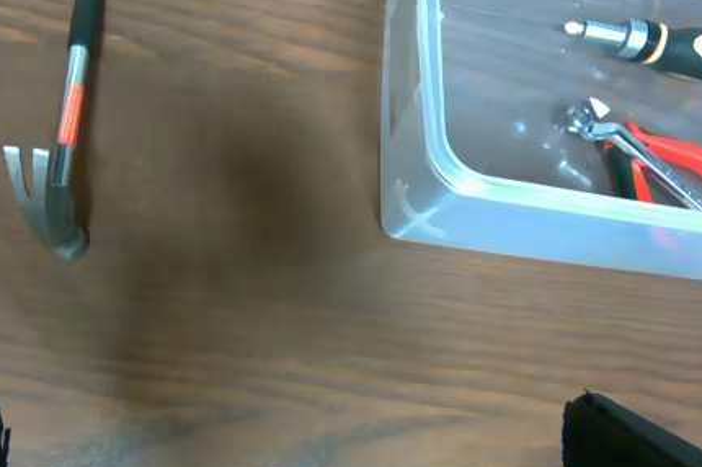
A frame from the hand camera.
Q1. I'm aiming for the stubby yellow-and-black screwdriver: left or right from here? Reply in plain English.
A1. To bring the tool in line with the stubby yellow-and-black screwdriver, nudge it right.

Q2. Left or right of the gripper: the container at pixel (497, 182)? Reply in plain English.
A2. In this image, the container at pixel (497, 182) sits on the gripper's right.

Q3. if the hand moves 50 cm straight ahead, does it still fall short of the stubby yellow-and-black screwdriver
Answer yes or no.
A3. No.

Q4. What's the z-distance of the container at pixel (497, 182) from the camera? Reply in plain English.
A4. From where the picture was taken, the container at pixel (497, 182) is about 18.7 cm away.

